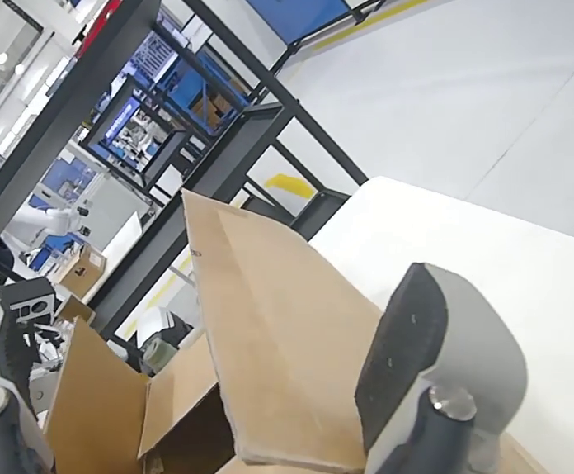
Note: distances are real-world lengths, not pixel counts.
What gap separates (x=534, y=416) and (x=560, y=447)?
0.027 meters

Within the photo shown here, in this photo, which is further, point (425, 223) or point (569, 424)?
point (425, 223)

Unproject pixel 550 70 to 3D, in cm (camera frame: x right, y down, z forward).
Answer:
(88.6, -55.9, 146.3)

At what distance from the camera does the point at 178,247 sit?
761 millimetres

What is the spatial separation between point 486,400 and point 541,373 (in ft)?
1.005

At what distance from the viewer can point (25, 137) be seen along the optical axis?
2.025 feet

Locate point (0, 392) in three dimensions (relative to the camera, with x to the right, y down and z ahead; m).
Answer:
(-0.056, 0.031, 0.069)

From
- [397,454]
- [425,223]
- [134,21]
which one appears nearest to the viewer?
[397,454]

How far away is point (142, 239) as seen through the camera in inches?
38.24

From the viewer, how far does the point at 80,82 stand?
0.651 metres

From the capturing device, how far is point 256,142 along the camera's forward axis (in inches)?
30.31

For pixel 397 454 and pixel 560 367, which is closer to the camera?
pixel 397 454

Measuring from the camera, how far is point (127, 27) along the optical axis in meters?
0.684

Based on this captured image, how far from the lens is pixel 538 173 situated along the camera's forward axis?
48.45 inches

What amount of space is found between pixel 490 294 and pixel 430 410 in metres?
0.374

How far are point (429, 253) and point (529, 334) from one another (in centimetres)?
16.1

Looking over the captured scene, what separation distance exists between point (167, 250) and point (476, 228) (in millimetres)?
525

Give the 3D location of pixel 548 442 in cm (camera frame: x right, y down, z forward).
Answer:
(18.2, 14.4, 29.9)

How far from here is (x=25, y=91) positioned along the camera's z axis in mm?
4304

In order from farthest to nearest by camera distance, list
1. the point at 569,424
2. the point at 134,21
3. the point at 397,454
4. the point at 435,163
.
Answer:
the point at 435,163, the point at 134,21, the point at 569,424, the point at 397,454

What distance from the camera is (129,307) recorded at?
0.764 metres

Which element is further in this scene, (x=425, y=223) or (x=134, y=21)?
(x=134, y=21)

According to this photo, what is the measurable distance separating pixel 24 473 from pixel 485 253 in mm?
459
